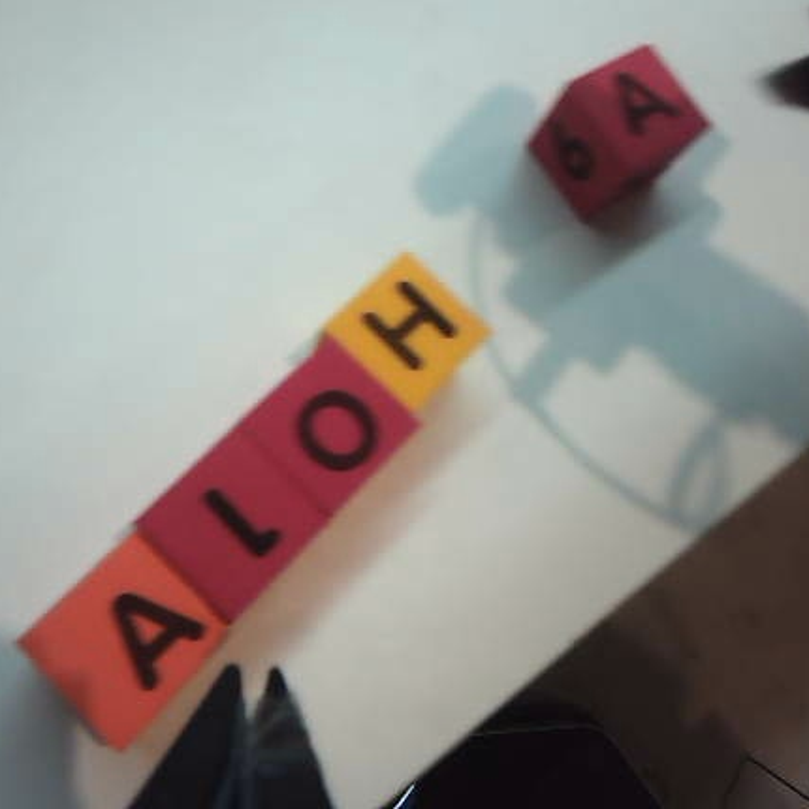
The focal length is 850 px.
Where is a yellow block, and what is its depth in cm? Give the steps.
Pixel: (403, 328)
Edges: (364, 288), (452, 370)
Size in pixels = sqrt((452 - 364)^2 + (370 - 288)^2) = 120 px
Real size ≈ 4.8 cm
Distance from the camera = focal length * real size / size in pixels = 850 * 4.8 / 120 = 34.0 cm
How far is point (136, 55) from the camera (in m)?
0.421
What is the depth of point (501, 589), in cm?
36.1
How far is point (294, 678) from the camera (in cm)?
33.8
